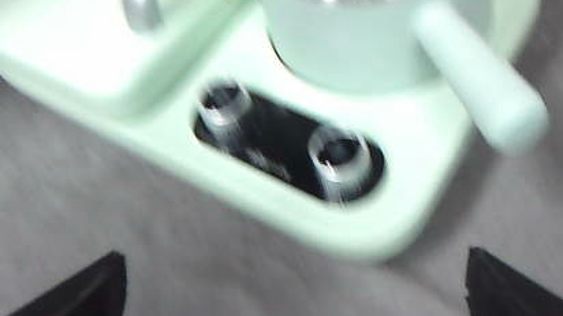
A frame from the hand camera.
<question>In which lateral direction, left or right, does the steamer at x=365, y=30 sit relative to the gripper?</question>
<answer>Right, I think.</answer>
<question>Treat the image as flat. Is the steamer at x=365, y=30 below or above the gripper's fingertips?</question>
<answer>The steamer at x=365, y=30 appears above the gripper's fingertips in the image.</answer>
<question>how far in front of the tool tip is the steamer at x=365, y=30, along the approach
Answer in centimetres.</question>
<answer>The steamer at x=365, y=30: 23.5 cm.</answer>
